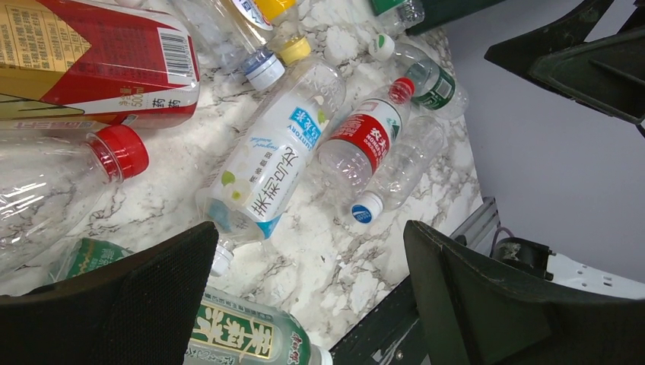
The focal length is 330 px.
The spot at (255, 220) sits 23.2 centimetres from the camera.
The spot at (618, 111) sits 22.9 centimetres from the camera.
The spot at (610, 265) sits 66.0 centimetres from the camera.
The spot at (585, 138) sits 63.0 centimetres from the camera.
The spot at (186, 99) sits 20.3 centimetres from the camera.
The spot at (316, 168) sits 36.7 centimetres from the camera.
